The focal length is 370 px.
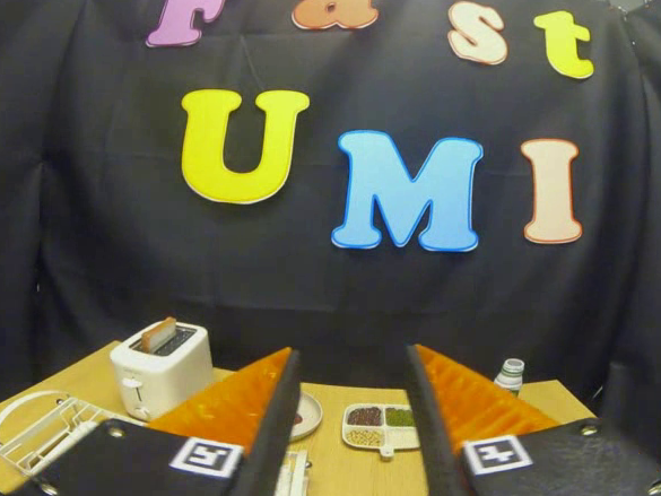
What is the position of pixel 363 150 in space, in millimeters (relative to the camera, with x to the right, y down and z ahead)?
(74, -255, 821)

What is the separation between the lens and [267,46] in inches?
31.23

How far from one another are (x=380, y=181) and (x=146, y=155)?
58.0cm

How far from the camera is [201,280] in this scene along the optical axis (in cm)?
85.0

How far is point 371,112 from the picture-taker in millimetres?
808

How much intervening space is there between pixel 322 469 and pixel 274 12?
1.15m

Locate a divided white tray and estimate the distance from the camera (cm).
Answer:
(381, 428), 59.1 cm

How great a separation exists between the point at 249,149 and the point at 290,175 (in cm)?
12.4

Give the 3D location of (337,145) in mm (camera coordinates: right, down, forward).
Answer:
(14, -270, 820)

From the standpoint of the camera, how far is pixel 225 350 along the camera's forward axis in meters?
0.88

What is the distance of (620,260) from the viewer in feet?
2.51

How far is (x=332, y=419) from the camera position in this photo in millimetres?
645

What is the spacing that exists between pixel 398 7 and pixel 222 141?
2.038 ft

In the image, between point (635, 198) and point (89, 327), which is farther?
point (89, 327)

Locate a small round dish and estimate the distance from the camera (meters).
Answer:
(307, 415), 0.632 meters

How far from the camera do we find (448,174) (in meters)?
0.82

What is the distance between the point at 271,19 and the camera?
2.571 ft
